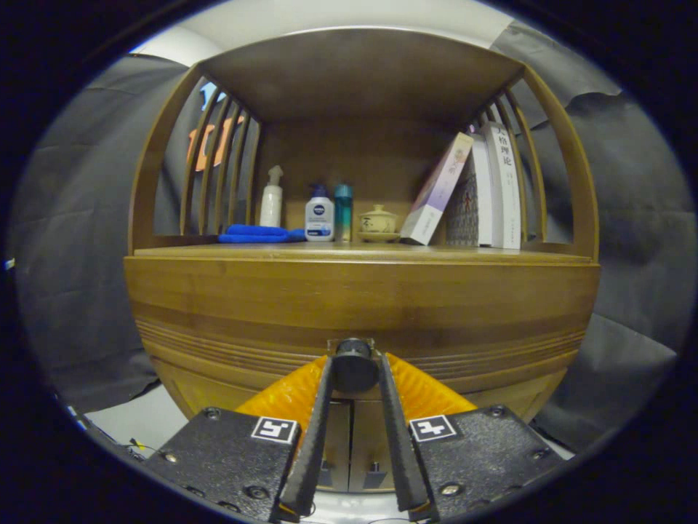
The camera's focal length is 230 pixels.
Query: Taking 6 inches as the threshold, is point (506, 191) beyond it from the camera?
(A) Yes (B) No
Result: (A)
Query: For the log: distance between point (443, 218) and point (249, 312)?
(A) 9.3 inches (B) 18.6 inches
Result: (B)
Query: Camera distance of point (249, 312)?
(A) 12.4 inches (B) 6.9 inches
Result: (B)
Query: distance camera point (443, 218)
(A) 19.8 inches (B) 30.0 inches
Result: (A)
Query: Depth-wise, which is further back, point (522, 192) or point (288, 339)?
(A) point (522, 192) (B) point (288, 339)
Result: (A)
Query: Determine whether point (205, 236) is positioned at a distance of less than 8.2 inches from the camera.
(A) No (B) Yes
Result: (A)
